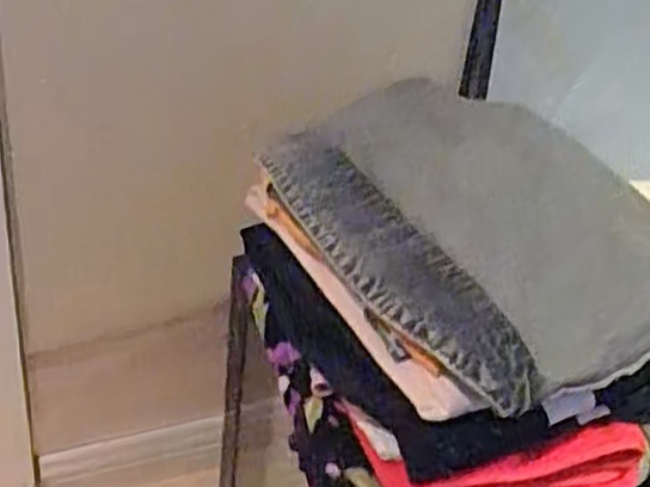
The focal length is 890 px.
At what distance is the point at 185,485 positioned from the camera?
46.49 inches

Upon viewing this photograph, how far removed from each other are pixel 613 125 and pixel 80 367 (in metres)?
0.70

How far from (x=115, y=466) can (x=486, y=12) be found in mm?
721

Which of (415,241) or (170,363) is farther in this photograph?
(170,363)

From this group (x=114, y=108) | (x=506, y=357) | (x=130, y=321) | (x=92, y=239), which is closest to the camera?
(x=506, y=357)

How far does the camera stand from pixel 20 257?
0.94 meters

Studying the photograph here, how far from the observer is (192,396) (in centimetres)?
112.6

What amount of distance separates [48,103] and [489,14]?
0.49 metres

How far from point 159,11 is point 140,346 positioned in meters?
0.53

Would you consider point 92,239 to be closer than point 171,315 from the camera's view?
Yes

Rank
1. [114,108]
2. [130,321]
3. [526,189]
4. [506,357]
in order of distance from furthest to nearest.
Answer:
[130,321] → [114,108] → [526,189] → [506,357]

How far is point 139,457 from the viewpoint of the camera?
114.8cm

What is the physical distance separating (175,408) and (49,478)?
17.8 centimetres

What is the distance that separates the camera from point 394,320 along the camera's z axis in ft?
1.82

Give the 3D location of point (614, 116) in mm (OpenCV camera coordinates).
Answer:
(351, -154, 1072)

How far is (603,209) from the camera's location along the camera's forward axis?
1.948 ft

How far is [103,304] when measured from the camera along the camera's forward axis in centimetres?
101.1

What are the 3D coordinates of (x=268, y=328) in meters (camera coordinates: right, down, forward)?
(-0.048, 0.073, 0.757)

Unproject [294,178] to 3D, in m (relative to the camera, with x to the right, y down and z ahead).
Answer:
(-0.022, -0.048, 0.659)

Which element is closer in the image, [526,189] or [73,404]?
[526,189]

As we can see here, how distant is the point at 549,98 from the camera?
3.464 feet

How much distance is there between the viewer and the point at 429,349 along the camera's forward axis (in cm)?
53.4

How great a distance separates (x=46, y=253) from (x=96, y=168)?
142mm
